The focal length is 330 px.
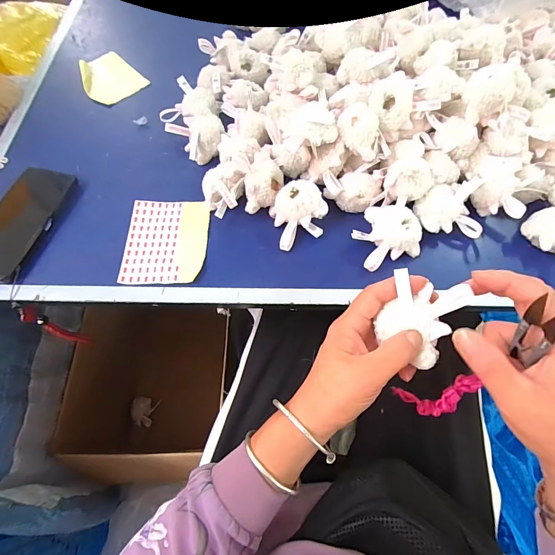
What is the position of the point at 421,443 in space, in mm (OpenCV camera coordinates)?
(177, 204, 410)

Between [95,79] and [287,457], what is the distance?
635mm

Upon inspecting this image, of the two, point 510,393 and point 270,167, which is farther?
point 270,167

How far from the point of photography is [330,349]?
27.9 cm

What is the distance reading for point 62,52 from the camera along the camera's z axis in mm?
586

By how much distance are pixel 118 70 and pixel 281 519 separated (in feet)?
2.269

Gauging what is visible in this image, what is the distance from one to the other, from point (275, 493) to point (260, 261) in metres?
0.237

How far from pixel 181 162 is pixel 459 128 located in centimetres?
36.7

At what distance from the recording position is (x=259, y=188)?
15.91 inches

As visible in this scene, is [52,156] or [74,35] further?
[74,35]

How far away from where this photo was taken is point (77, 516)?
501mm

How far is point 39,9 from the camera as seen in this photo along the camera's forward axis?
0.766 m

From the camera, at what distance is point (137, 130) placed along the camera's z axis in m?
0.507

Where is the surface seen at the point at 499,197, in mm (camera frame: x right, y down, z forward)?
(259, -94, 389)

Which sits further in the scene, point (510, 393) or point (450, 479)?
point (450, 479)

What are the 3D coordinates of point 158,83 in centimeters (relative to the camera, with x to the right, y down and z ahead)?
(-19.5, -31.7, 54.5)

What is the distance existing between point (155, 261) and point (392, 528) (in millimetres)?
363

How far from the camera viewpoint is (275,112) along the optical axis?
43.7cm

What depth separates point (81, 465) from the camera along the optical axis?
56.5 cm

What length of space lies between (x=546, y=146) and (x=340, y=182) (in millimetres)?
255

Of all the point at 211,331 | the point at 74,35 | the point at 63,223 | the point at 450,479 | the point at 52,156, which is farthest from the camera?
the point at 211,331

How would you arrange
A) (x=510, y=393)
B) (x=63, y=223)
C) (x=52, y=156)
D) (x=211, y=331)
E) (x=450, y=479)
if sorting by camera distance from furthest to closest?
(x=211, y=331) > (x=52, y=156) > (x=63, y=223) > (x=450, y=479) > (x=510, y=393)

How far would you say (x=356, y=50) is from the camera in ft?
1.518
